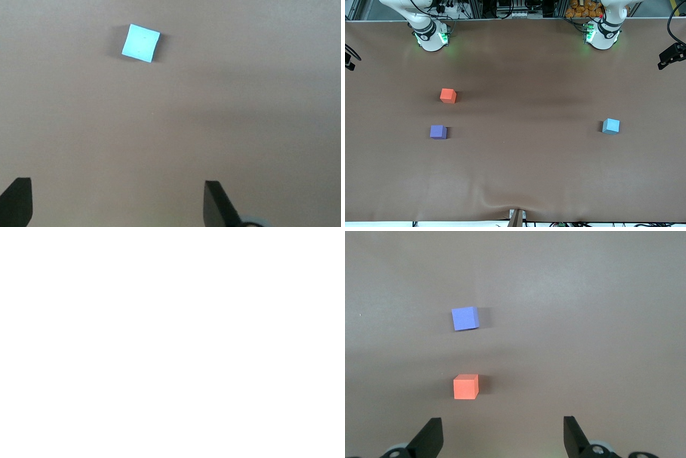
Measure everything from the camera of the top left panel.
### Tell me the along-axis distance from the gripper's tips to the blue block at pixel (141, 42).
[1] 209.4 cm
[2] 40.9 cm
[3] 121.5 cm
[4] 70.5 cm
[2] 40.9 cm

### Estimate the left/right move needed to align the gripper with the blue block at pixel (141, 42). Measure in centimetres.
right 2.0 cm

